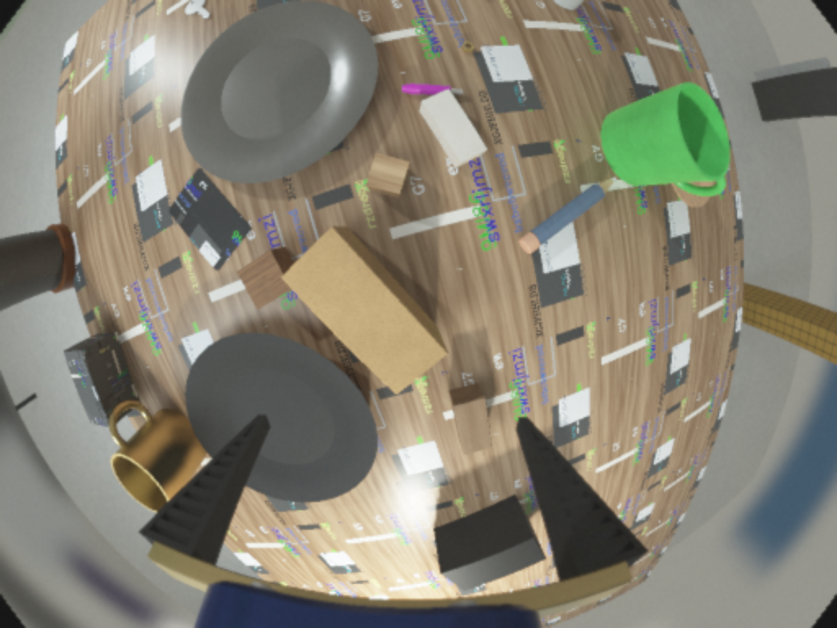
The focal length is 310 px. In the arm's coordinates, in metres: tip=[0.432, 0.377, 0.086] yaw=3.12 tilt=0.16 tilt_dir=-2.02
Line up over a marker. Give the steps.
Marker: at (564, 216)
Going straight down, the gripper lands at: (390, 330)
Error right in the image ≈ 0.147 m
Error up in the image ≈ 0.079 m
Image right, in the arm's axes = (cos(yaw), sin(yaw)) = (cos(3.12), sin(3.12)) = (-1.000, 0.022)
Image up, in the arm's axes = (-sin(yaw), cos(yaw)) = (-0.022, -1.000)
Move = error right · image right + error up · image up = 0.147 · (-1.000, 0.022) + 0.079 · (-0.022, -1.000) = (-0.149, -0.076) m
New position = tip + move = (0.432, 0.377) + (-0.149, -0.076) = (0.283, 0.301) m
Distance to move = √((-0.149)² + (-0.076)²) = 0.167 m
Already lined up (within 0.02 m)? 0.167 ≥ 0.02, so no
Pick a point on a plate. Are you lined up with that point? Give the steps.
Plate: at (298, 408)
Going straight down, the gripper lands at: (390, 330)
Error right in the image ≈ -0.095 m
Error up in the image ≈ -0.097 m
Image right, in the arm's axes = (cos(yaw), sin(yaw)) = (cos(3.12), sin(3.12)) = (-1.000, 0.022)
Image up, in the arm's axes = (-sin(yaw), cos(yaw)) = (-0.022, -1.000)
Move = error right · image right + error up · image up = -0.095 · (-1.000, 0.022) + (-0.097) · (-0.022, -1.000) = (0.097, 0.095) m
New position = tip + move = (0.432, 0.377) + (0.097, 0.095) = (0.529, 0.472) m
Distance to move = √(0.097² + 0.095²) = 0.136 m
Lined up (within 0.02 m)? 0.136 ≥ 0.02, so no
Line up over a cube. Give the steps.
Cube: at (388, 175)
Going straight down, the gripper lands at: (390, 330)
Error right in the image ≈ 0.000 m
Error up in the image ≈ 0.104 m
Image right, in the arm's axes = (cos(yaw), sin(yaw)) = (cos(3.12), sin(3.12)) = (-1.000, 0.022)
Image up, in the arm's axes = (-sin(yaw), cos(yaw)) = (-0.022, -1.000)
Move = error right · image right + error up · image up = 0.000 · (-1.000, 0.022) + 0.104 · (-0.022, -1.000) = (-0.002, -0.104) m
New position = tip + move = (0.432, 0.377) + (-0.002, -0.104) = (0.430, 0.273) m
Distance to move = √((-0.002)² + (-0.104)²) = 0.104 m
Already lined up (within 0.02 m)? 0.104 ≥ 0.02, so no
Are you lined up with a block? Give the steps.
Block: at (267, 277)
Going straight down, the gripper lands at: (390, 330)
Error right in the image ≈ -0.093 m
Error up in the image ≈ 0.034 m
Image right, in the arm's axes = (cos(yaw), sin(yaw)) = (cos(3.12), sin(3.12)) = (-1.000, 0.022)
Image up, in the arm's axes = (-sin(yaw), cos(yaw)) = (-0.022, -1.000)
Move = error right · image right + error up · image up = -0.093 · (-1.000, 0.022) + 0.034 · (-0.022, -1.000) = (0.092, -0.036) m
New position = tip + move = (0.432, 0.377) + (0.092, -0.036) = (0.524, 0.341) m
Distance to move = √(0.092² + (-0.036)²) = 0.099 m
Lined up (within 0.02 m)? 0.099 ≥ 0.02, so no
